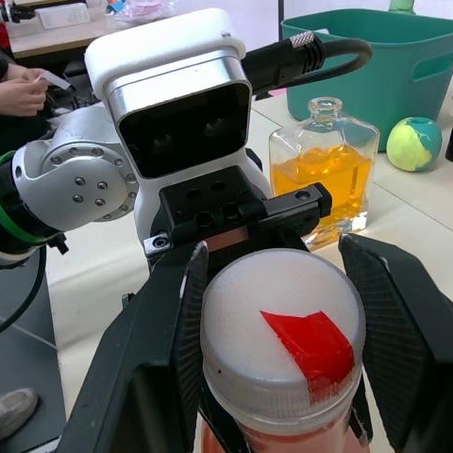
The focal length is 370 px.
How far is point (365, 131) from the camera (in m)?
0.335
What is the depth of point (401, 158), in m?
0.458
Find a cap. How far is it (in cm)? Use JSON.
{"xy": [280, 341], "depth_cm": 7.8}
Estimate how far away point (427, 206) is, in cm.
42.5
